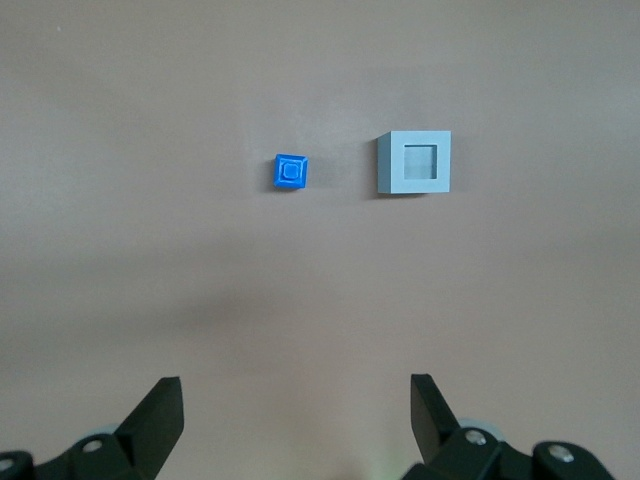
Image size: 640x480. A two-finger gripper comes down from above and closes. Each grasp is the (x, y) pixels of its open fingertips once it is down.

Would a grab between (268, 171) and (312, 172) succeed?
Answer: Yes

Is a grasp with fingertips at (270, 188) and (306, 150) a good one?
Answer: Yes

